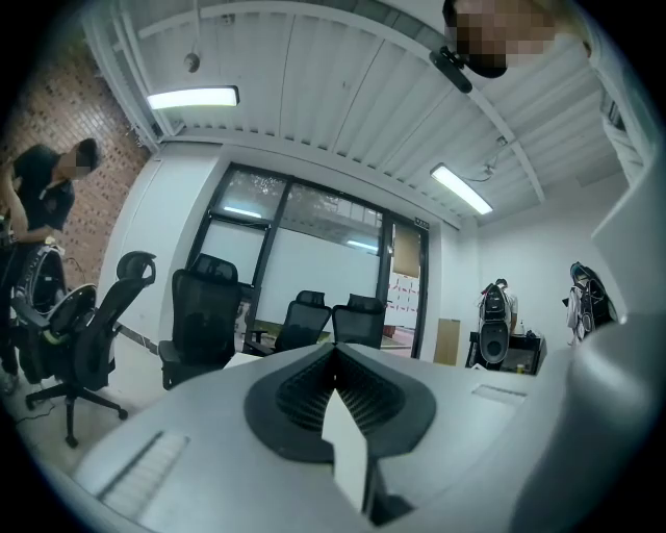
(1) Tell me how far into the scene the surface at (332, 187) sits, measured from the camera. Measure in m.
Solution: 2.20
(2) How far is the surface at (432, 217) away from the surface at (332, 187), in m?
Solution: 1.73
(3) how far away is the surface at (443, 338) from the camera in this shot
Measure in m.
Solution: 1.93
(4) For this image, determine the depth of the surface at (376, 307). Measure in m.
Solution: 1.30
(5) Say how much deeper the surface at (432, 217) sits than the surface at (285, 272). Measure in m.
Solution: 0.48
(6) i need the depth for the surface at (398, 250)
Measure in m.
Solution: 2.35
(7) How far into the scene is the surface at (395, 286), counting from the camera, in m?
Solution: 2.22
